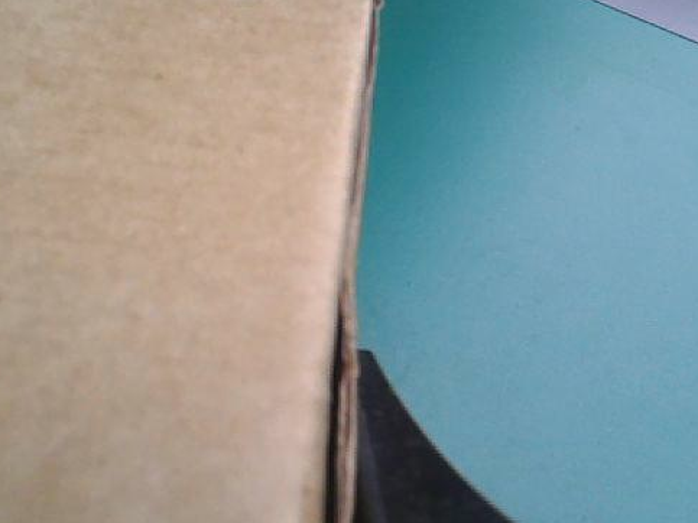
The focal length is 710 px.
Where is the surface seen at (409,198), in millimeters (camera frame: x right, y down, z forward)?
(29, -30, 340)

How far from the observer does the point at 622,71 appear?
0.41 metres

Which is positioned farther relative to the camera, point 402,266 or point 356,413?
point 402,266

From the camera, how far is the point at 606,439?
0.935 feet

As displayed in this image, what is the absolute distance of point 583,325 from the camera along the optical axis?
31.2 cm

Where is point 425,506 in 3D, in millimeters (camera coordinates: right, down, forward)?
(8, 25, 77)

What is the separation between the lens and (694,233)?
34.6cm

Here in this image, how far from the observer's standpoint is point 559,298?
318 millimetres

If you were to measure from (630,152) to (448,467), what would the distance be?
32.3 cm

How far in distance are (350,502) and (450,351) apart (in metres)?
0.22

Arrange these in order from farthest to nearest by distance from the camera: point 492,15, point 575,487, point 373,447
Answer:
point 492,15, point 575,487, point 373,447

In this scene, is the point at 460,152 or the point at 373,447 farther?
the point at 460,152

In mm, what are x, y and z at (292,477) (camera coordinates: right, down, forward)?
(-5, 20, 67)

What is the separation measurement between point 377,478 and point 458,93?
327 mm

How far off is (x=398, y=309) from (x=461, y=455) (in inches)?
2.50

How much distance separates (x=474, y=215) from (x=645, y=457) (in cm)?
12.1

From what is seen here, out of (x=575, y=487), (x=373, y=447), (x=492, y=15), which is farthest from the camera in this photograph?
(x=492, y=15)

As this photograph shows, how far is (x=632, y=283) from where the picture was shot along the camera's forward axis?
0.33 metres

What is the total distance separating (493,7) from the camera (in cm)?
42.8

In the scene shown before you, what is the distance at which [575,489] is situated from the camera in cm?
27.3

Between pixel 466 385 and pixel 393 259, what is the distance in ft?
0.21

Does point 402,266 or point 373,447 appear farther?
point 402,266

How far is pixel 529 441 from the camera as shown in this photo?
28.1cm
